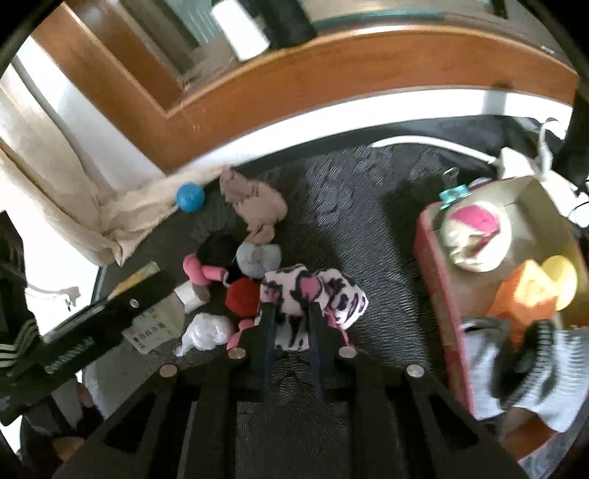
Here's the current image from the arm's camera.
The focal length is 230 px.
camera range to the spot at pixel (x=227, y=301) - 23.6 centimeters
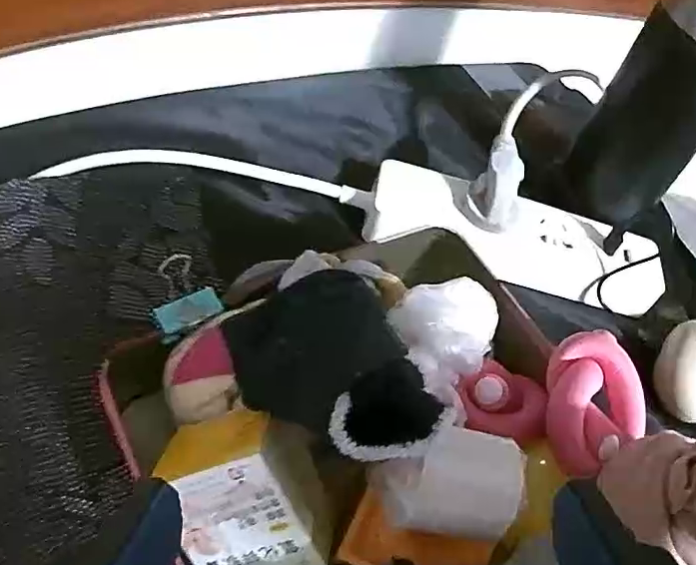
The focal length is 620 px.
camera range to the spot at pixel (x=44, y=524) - 22.7 centimeters
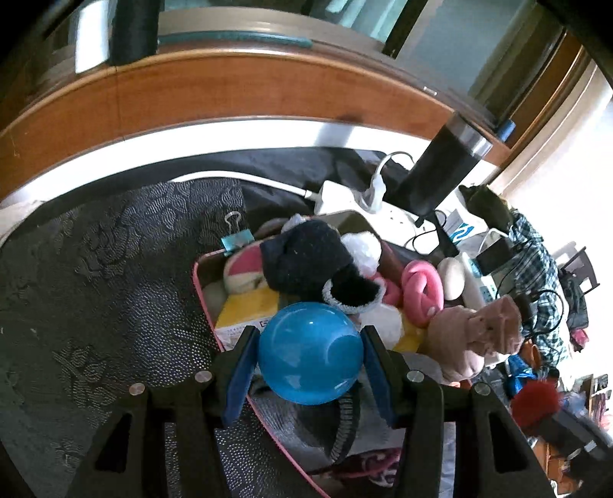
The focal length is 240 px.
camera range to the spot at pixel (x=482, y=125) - 55.4 centimeters
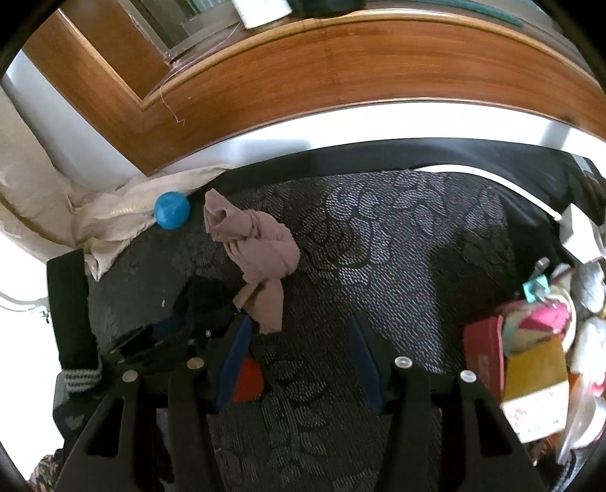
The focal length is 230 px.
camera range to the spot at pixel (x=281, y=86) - 19.4 centimeters
